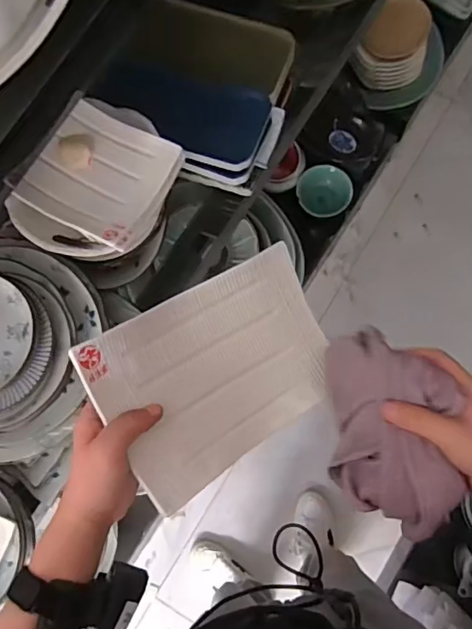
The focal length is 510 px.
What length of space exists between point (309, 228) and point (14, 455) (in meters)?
1.108

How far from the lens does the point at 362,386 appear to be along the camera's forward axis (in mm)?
409

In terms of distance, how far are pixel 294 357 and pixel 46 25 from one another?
363 millimetres

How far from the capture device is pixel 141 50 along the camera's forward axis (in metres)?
0.821

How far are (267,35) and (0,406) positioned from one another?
2.075 ft

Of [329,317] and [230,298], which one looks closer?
[230,298]

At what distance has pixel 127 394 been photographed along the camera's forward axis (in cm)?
39.4

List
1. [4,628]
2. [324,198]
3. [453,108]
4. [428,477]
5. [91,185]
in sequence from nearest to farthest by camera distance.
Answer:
[4,628]
[428,477]
[91,185]
[324,198]
[453,108]

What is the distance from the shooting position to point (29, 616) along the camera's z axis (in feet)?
1.084

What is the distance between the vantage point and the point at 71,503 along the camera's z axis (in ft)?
1.173

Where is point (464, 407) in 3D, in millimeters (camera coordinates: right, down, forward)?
(173, 71, 378)

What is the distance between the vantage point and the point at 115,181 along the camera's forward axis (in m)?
0.635

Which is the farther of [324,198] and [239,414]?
[324,198]

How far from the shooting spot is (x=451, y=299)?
1.513 meters

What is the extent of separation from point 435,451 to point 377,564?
97.7cm

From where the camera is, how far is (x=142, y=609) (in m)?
1.198

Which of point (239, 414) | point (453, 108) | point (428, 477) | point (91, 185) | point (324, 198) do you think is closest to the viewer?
point (428, 477)

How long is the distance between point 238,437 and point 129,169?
1.217 ft

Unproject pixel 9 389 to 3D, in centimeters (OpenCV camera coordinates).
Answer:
(-26.1, 8.9, 59.2)

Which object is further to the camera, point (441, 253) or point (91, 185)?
point (441, 253)

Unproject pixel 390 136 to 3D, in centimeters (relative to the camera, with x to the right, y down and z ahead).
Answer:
(44.9, -50.7, 155.4)

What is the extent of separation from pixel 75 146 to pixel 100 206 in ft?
0.302

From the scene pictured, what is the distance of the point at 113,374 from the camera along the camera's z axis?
15.33 inches
